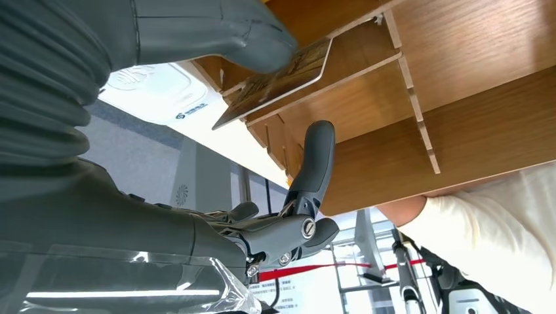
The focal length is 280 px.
Estimate the distance from the camera to pixel (x=280, y=122). Use inches.
Answer: The picture puts pixel (x=280, y=122) at a depth of 8.1in.
what depth is pixel (x=336, y=75) at
Use inches.
Answer: The camera depth at pixel (x=336, y=75) is 5.1in.
How far apart, point to point, are pixel (x=528, y=297) and pixel (x=330, y=207) in inches?
Answer: Straight-line distance, pixel (x=528, y=297) to pixel (x=330, y=207): 17.9in.
checking depth order, pixel (x=503, y=293) or pixel (x=257, y=130) nearer the camera?
Answer: Comparing pixel (x=503, y=293) and pixel (x=257, y=130), the smaller distance from the camera belongs to pixel (x=257, y=130).
what is distance of pixel (x=528, y=297) to the camera
Use inches.
Answer: Pixel (x=528, y=297) is at a depth of 17.1in.
quick check: pixel (x=330, y=207) or pixel (x=371, y=25) closer to cam?
Answer: Of pixel (x=330, y=207) and pixel (x=371, y=25), nearest the camera position is pixel (x=371, y=25).
